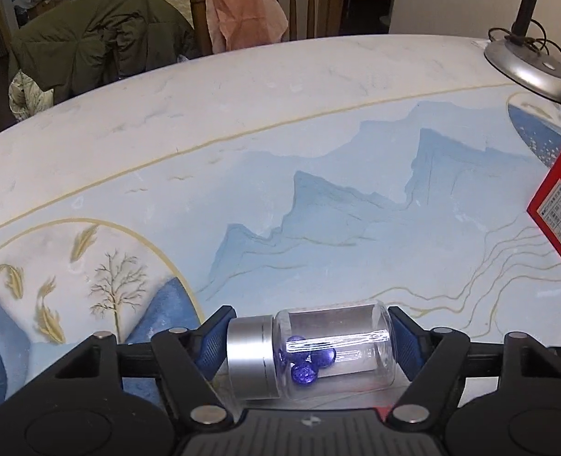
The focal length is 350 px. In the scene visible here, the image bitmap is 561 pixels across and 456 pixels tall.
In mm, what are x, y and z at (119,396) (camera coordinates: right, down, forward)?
(-36, 36, 64)

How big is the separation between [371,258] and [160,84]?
304mm

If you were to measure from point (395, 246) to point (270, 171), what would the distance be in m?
0.108

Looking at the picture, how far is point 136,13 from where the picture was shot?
2.537 ft

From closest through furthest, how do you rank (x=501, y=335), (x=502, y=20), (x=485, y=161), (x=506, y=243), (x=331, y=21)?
(x=501, y=335), (x=506, y=243), (x=485, y=161), (x=502, y=20), (x=331, y=21)

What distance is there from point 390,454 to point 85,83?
113.6 cm

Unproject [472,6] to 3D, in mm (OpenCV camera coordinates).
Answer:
(475, -572, 645)

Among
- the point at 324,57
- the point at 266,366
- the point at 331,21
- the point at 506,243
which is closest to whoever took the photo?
the point at 266,366

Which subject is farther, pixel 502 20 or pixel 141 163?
pixel 502 20

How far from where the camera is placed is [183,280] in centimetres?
20.2

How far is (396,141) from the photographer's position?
0.283m

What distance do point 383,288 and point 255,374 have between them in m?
0.109

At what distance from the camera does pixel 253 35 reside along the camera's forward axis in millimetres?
873

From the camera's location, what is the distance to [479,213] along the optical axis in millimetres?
231

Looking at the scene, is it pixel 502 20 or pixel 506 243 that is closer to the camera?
pixel 506 243

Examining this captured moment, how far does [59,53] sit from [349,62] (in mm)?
880

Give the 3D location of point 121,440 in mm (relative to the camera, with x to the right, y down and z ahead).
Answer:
(-31, 39, 51)

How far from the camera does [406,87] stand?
0.345 meters

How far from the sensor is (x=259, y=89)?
33.6 cm

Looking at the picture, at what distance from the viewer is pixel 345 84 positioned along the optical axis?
1.128ft

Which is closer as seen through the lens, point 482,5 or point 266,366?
point 266,366

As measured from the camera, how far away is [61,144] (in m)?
0.295

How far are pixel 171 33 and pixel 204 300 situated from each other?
907 mm
